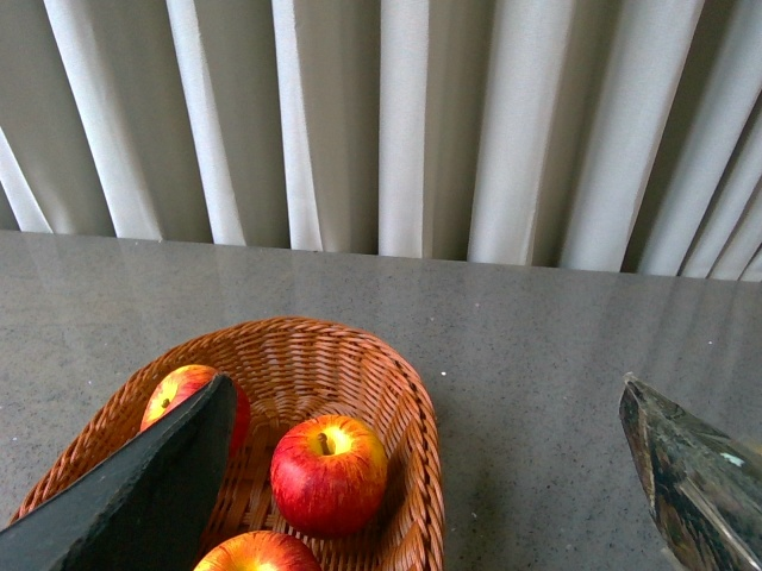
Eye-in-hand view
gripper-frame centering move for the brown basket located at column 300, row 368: Left: 8.0 cm / down: 20.6 cm.
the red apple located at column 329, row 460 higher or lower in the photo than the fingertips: Lower.
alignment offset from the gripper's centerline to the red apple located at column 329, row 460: Left: 3.9 cm / down: 15.7 cm.
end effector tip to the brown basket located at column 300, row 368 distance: 34.1 cm.
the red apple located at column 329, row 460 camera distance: 27.9 cm.
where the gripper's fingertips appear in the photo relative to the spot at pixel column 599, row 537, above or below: Above.
